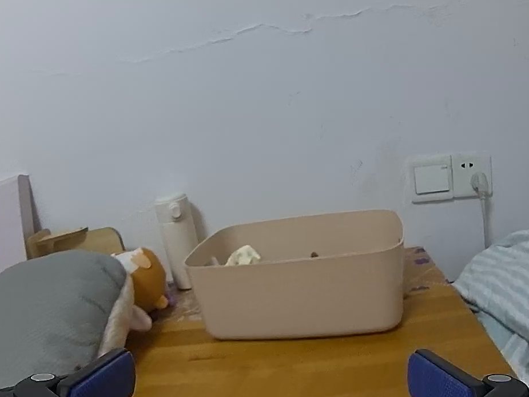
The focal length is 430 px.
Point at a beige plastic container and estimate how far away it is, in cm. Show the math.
Position in the image: (347, 290)
Edges: (192, 285), (402, 269)
Span in the image = sqrt((402 - 192)^2 + (285 - 269)^2) = 211 px
Real span ≈ 26.2 cm
Distance = focal length * real span / span in the image = 430 * 26.2 / 211 = 53.4 cm
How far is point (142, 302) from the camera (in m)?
0.663
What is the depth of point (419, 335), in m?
0.538
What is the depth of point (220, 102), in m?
0.739
